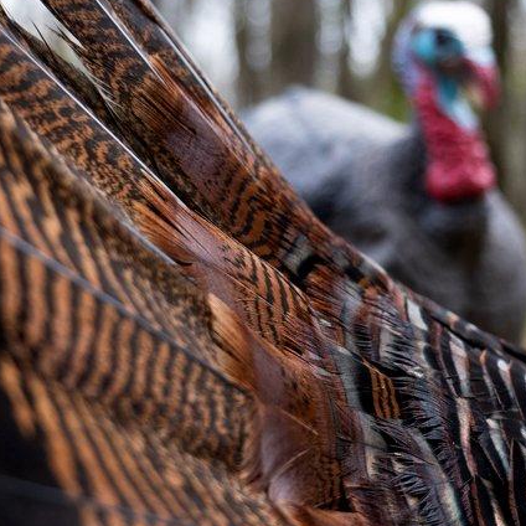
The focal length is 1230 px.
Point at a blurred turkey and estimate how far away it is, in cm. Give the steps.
Location: (414, 170)
Opposite edges: (395, 41), (509, 339)
Size in the image = sqrt((509 - 395)^2 + (339 - 41)^2) = 319 px
Real size ≈ 28.0 cm
Distance from the camera = focal length * real size / size in the image = 1230 * 28.0 / 319 = 108.0 cm
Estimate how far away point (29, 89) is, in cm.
49.3
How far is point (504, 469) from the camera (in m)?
0.552
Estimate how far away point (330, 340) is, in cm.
54.6
